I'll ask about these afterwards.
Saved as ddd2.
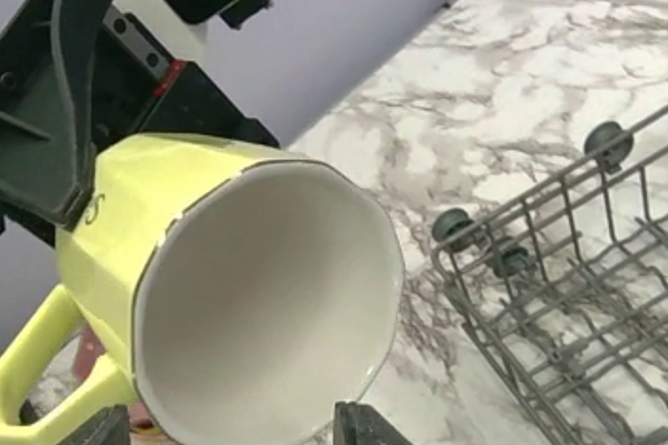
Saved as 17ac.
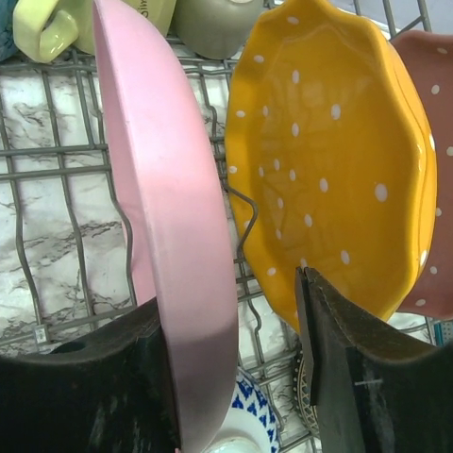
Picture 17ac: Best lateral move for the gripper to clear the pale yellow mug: right.
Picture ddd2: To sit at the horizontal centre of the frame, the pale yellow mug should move right.
